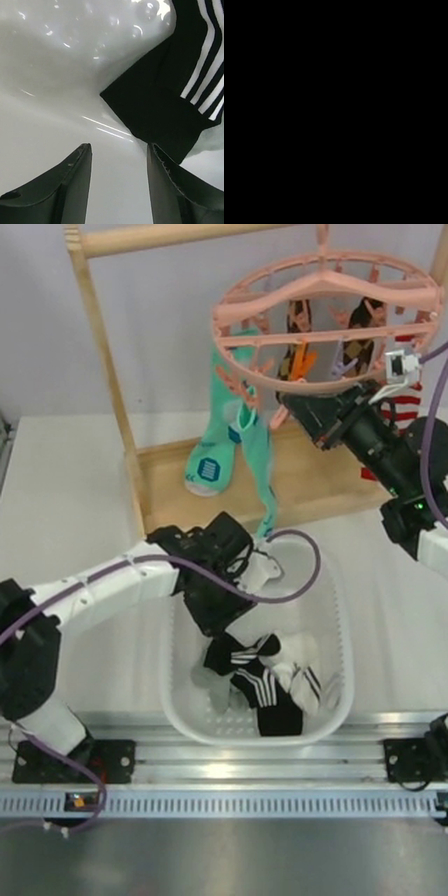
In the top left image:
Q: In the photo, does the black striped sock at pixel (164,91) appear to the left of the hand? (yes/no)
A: No.
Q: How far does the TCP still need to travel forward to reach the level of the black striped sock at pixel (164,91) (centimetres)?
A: 3.6 cm.
